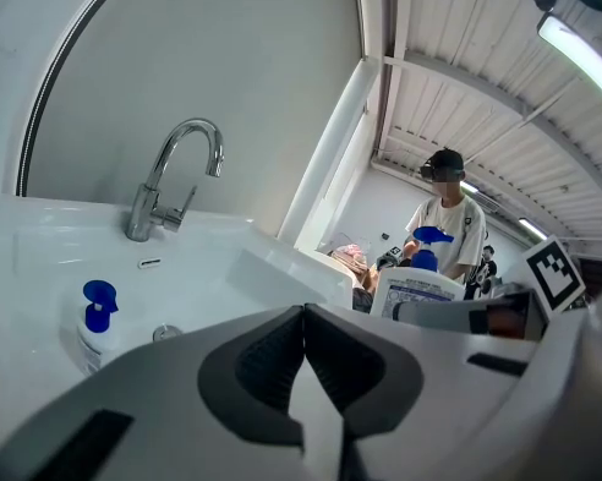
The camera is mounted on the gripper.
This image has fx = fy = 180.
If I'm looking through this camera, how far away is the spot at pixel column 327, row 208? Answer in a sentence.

I'd say 99.7 inches.

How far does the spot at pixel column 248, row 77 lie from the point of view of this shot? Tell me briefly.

Looks like 19.9 inches.

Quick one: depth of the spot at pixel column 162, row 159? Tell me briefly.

10.4 inches.

